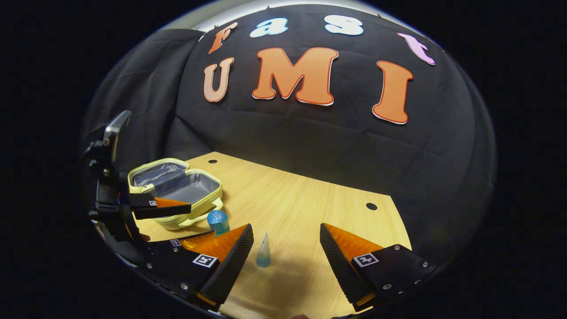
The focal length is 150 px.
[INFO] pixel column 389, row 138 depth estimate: 45.6 centimeters
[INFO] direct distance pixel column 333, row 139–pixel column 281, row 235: 44.6 centimeters
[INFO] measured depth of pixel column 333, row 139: 55.4 centimeters
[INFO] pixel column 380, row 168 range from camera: 52.5 centimeters
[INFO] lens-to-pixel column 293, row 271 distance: 22.8 centimeters
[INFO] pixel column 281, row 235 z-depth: 33.8 centimeters
